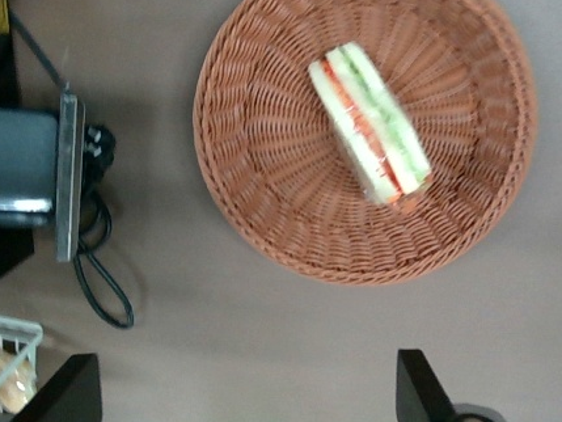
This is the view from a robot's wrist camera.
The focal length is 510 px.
check: width of the sandwich at pixel [372, 125] < 2 cm? (Y/N) N
Compare the sandwich at pixel [372, 125] with the round reddish-brown basket at pixel [246, 171]: which one is closer to the camera? the sandwich
Now find how far the round reddish-brown basket at pixel [246, 171] is from the sandwich at pixel [372, 125]. I need it in centimetres. about 14.6 cm
